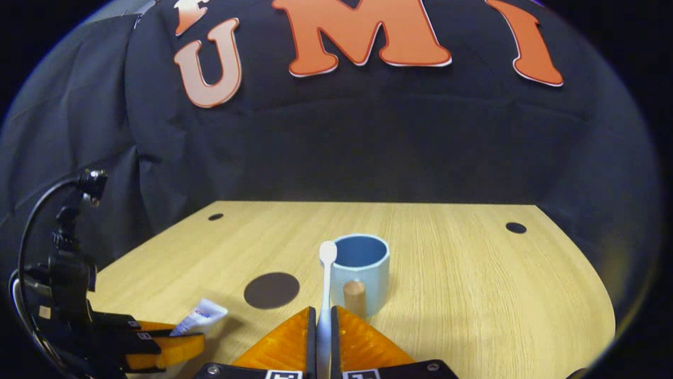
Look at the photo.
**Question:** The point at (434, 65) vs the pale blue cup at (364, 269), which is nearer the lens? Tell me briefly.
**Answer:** The pale blue cup at (364, 269), by the look of it.

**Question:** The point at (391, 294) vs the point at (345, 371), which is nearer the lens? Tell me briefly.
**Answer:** The point at (345, 371), by the look of it.

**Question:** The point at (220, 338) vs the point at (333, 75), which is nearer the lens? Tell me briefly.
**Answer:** The point at (220, 338), by the look of it.

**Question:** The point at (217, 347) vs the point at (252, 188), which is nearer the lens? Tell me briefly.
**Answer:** The point at (217, 347), by the look of it.

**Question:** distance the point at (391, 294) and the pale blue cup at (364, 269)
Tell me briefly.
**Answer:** approx 11.5 cm

